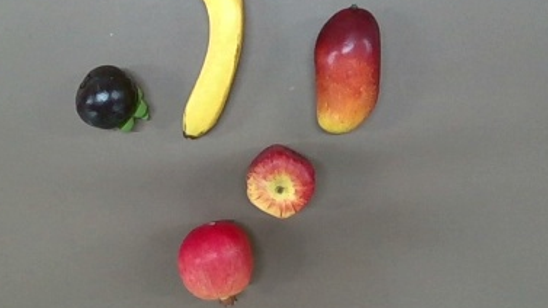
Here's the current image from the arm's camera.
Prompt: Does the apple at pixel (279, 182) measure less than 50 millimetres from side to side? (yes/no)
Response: no

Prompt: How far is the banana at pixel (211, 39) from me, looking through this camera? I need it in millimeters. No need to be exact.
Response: Approximately 547 millimetres.

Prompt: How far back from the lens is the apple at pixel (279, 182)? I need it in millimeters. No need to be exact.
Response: 541 millimetres from the camera.

